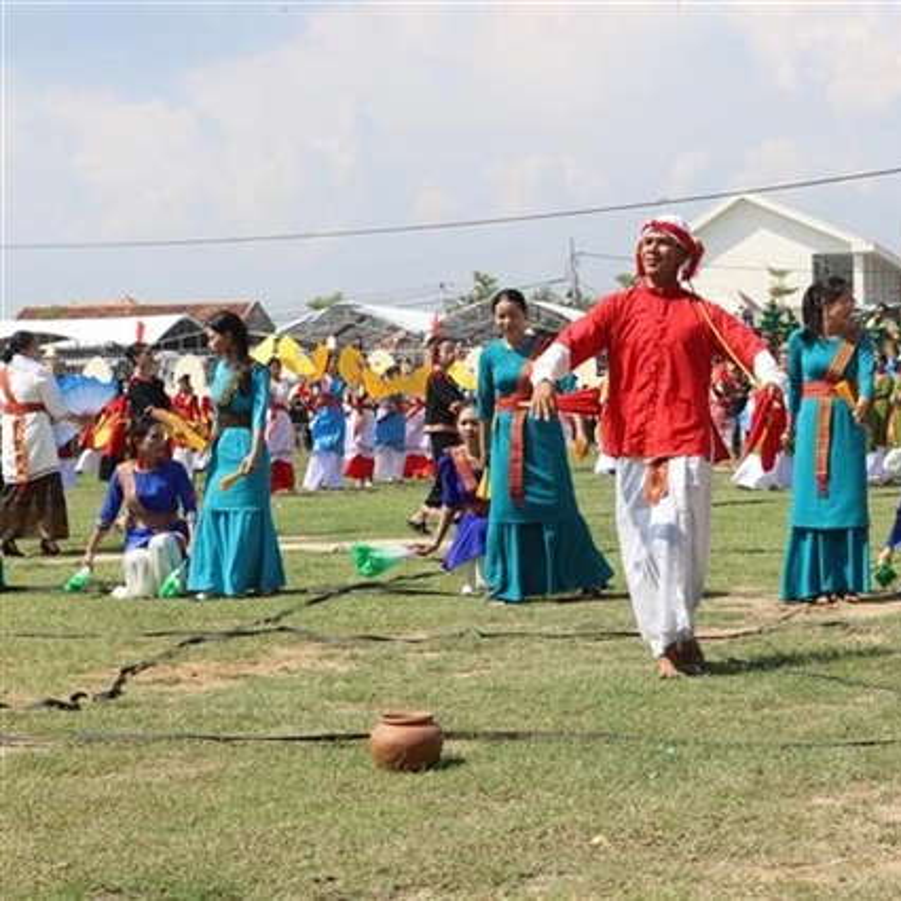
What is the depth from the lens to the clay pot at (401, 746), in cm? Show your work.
Edges: (367, 742), (444, 742)
Actual size across the line of sight ≈ 25.4 cm
Size in the image = 444 - 367 = 77 px
Focal length ≈ 1930 px
Depth = focal length * actual size / size in the image = 1930 * 25.4 / 77 = 636.6 cm
